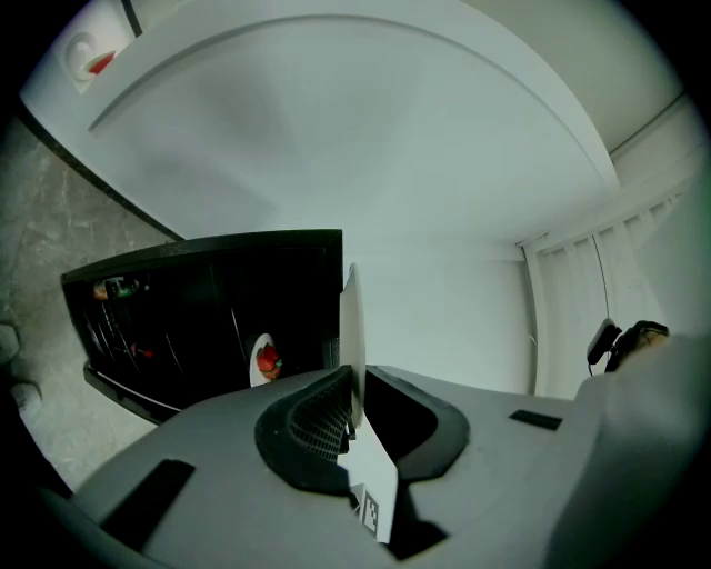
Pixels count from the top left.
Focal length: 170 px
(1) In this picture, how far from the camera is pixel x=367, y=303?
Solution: Roughly 91cm
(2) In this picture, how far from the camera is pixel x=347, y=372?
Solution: Roughly 10cm
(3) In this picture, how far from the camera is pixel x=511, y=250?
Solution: Roughly 125cm
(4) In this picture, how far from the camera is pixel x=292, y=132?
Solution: Roughly 37cm
